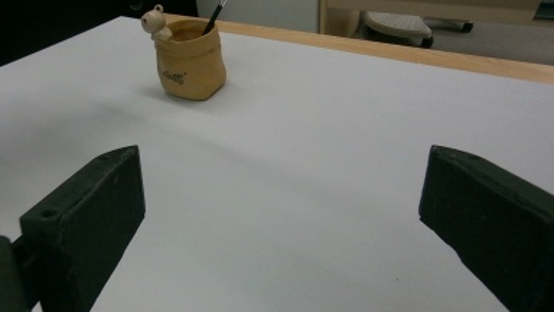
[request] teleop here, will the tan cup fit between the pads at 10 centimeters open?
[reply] Yes
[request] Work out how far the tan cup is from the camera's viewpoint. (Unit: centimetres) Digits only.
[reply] 34.6
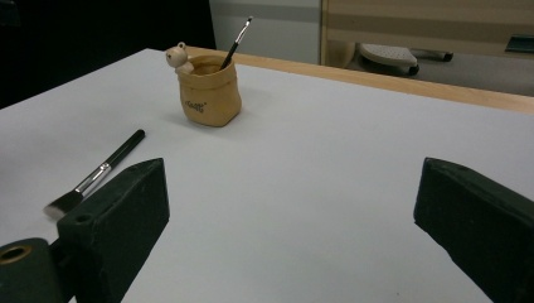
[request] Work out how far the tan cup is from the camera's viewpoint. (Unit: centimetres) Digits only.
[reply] 35.1
